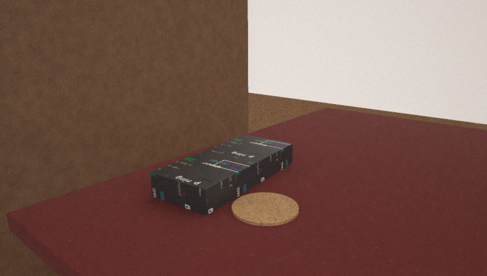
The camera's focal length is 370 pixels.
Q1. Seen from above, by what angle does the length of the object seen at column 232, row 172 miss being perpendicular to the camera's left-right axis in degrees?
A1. 36°

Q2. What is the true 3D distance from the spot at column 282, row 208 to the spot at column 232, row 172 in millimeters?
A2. 95 mm

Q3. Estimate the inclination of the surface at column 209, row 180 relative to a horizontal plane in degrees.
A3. 0°

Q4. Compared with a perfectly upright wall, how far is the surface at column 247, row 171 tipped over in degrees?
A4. 1°

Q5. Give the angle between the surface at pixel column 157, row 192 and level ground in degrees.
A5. 90°

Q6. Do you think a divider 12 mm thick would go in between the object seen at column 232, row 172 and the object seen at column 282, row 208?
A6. no

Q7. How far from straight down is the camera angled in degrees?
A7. 73°

